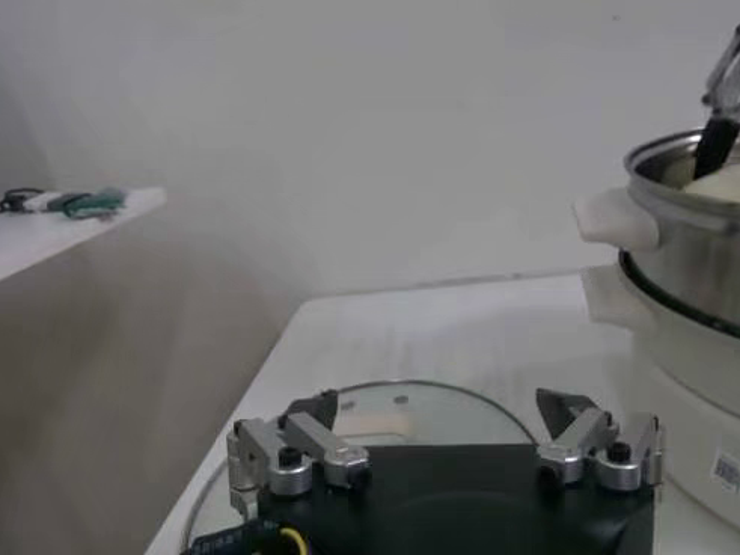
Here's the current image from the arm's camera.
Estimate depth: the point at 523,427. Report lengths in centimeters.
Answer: about 41.7 centimeters
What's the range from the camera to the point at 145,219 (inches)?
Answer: about 30.1 inches
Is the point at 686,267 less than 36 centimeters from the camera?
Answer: yep
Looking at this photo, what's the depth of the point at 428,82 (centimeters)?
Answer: about 62.6 centimeters
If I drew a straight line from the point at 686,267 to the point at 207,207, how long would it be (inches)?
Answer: about 25.1 inches
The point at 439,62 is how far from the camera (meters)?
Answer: about 0.614 meters
